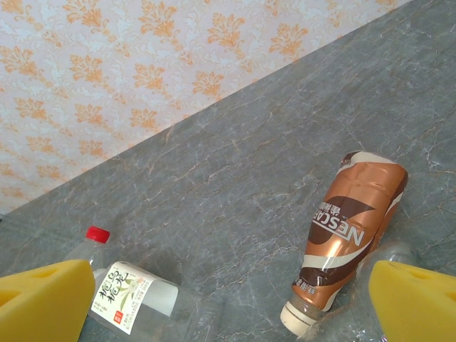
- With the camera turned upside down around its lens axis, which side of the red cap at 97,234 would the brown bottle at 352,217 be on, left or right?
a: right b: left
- b
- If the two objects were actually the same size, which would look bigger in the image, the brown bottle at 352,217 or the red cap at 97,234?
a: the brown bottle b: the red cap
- a
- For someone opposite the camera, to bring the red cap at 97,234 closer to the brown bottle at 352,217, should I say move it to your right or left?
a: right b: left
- b
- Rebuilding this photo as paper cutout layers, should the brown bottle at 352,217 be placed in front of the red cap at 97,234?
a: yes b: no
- a
